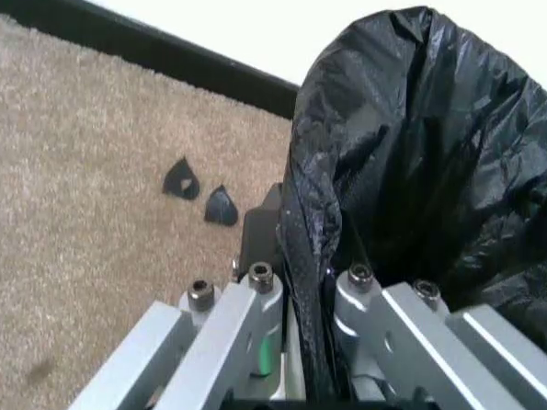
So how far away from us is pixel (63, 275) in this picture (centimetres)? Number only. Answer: 27
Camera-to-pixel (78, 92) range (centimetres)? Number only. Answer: 36
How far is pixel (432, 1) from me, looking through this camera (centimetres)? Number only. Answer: 41
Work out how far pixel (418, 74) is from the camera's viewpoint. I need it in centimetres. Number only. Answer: 14
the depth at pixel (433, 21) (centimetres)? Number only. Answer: 14
